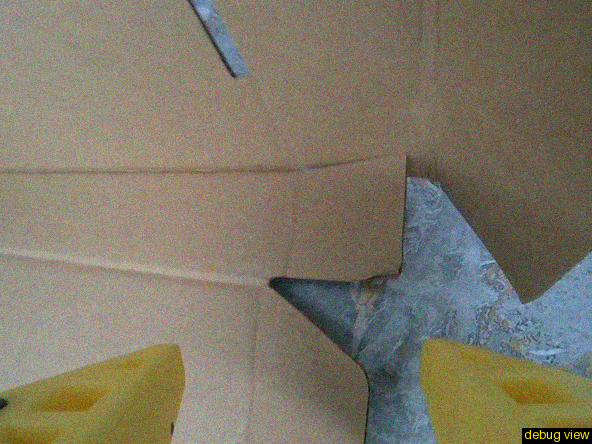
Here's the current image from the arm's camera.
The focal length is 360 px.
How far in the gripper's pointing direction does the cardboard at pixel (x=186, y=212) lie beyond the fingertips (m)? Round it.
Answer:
0.09
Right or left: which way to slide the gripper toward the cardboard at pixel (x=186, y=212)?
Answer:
left
